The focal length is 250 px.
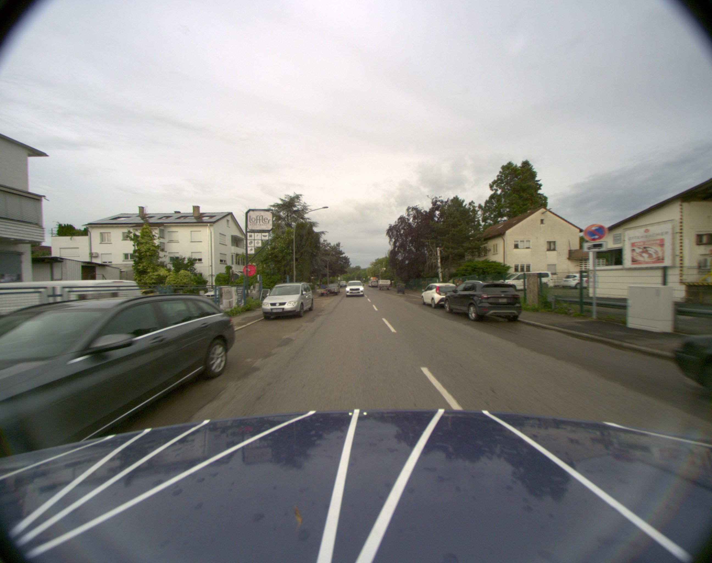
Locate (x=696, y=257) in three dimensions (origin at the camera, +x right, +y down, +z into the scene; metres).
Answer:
(16.29, -1.28, 12.01)

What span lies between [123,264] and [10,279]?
23323mm

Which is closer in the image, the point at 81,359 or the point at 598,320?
the point at 81,359

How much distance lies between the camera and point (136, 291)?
7289 millimetres

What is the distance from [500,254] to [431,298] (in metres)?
21.0

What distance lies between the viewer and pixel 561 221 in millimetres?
29057

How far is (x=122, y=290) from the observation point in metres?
7.70

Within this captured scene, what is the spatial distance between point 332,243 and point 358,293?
40.8m

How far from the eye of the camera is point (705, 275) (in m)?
12.1

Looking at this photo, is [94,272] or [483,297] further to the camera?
[94,272]

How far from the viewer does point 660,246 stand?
1267 cm

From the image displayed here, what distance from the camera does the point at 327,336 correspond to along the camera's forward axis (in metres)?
7.74

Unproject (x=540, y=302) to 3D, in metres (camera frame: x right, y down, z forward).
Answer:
(8.28, 0.83, 11.33)

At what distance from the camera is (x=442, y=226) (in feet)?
107

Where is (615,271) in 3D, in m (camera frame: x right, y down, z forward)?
(15.48, -0.79, 15.00)

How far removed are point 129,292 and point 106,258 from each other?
3595cm

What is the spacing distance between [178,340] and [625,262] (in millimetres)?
21046

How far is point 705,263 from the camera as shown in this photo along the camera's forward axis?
11.6m

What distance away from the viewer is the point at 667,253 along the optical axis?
12405 mm

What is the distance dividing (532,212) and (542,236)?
324cm

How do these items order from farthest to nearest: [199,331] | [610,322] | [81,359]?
[610,322] → [199,331] → [81,359]

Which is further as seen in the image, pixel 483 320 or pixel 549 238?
pixel 549 238

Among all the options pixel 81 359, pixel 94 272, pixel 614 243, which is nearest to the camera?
pixel 81 359
